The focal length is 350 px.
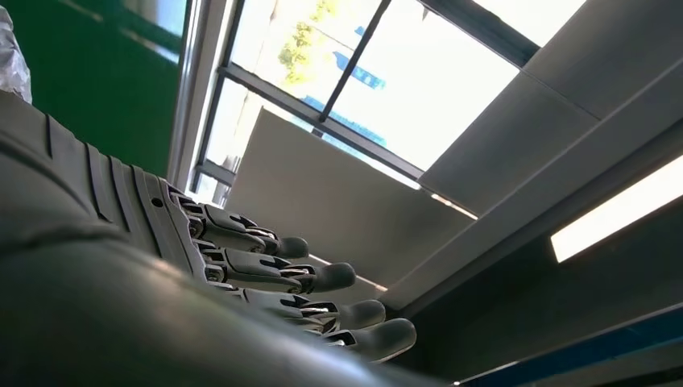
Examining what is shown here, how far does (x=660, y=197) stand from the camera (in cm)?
152.2

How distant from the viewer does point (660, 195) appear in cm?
152.3

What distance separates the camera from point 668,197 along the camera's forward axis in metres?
1.496
